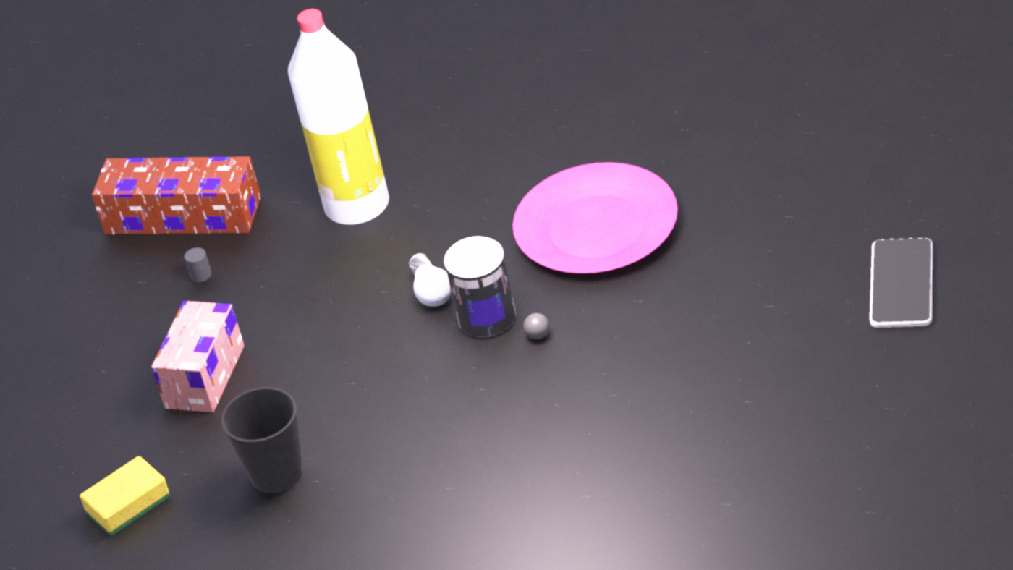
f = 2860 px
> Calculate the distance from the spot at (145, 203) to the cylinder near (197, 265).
0.13 m.
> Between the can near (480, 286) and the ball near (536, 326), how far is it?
0.09 m.
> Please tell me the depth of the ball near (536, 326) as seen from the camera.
3.52 m.
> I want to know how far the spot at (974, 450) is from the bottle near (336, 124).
0.93 m.
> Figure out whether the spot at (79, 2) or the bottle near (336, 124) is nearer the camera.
The bottle near (336, 124).
